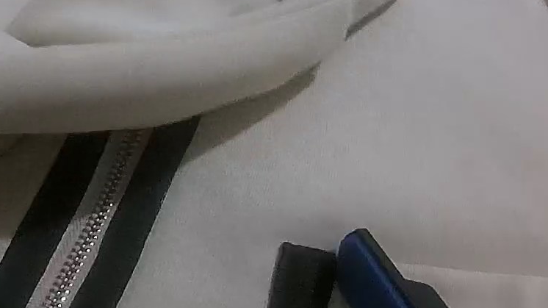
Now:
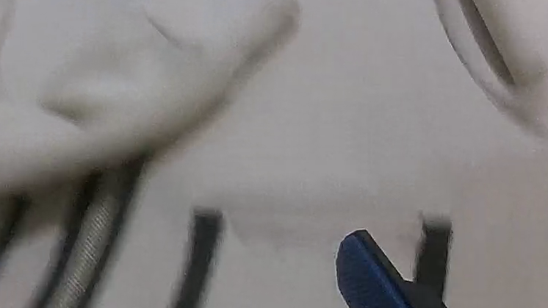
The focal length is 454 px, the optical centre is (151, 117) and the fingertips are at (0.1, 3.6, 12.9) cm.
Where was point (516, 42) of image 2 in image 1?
out of view
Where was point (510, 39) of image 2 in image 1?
out of view
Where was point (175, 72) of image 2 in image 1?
[240, 15]
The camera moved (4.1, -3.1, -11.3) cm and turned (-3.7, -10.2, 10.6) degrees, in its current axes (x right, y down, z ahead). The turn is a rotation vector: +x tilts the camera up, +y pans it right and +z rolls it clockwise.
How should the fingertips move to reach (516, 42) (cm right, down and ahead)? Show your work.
Same point in image 1: out of view, so can't triangulate
Estimated depth ~ 16.9 cm
Right of the camera ~ 18.1 cm
Down from the camera ~ -3.7 cm
Offset = (right, down, depth) - fingertips = (18.1, -3.7, 16.9) - (0.1, 3.6, 12.9) = (18.0, -7.3, 4.0) cm
Between the fingers? no
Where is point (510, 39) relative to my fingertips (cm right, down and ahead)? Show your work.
Same point in image 1: out of view, so can't triangulate
Estimated depth ~ 17.4 cm
Right of the camera ~ 18.1 cm
Down from the camera ~ -3.9 cm
Offset = (right, down, depth) - fingertips = (18.1, -3.9, 17.4) - (0.1, 3.6, 12.9) = (18.0, -7.5, 4.5) cm
Between the fingers? no
